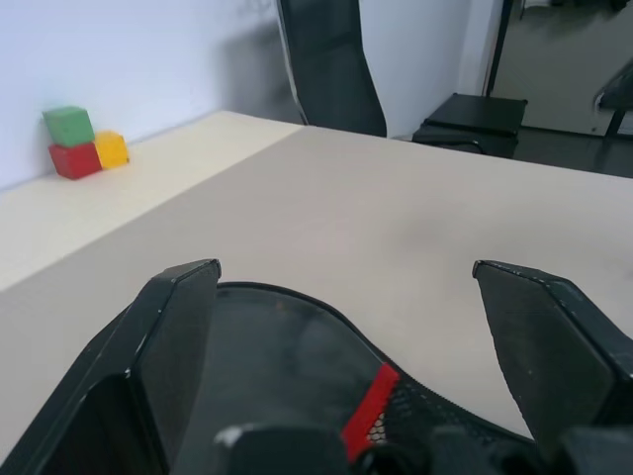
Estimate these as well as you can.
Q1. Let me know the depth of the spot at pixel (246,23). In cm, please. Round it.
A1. It's 87 centimetres away.

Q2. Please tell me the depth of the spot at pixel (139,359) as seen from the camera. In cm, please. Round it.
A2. The spot at pixel (139,359) sits about 6 centimetres away.

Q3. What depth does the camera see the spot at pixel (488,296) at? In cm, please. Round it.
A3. The camera is 10 centimetres from the spot at pixel (488,296).

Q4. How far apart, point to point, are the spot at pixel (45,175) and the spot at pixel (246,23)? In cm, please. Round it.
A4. Around 55 centimetres.

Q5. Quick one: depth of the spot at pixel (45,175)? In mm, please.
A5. I'd say 556 millimetres.

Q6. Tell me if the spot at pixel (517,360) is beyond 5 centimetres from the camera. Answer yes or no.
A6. Yes.

